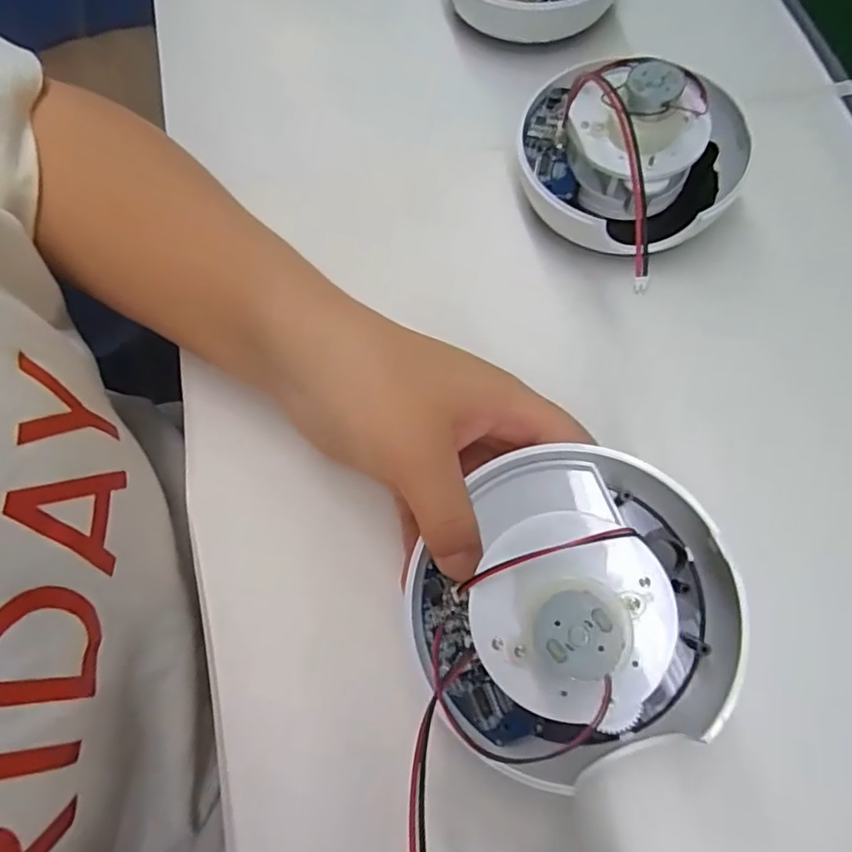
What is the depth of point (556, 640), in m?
0.17
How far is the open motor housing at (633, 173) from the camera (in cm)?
28.5
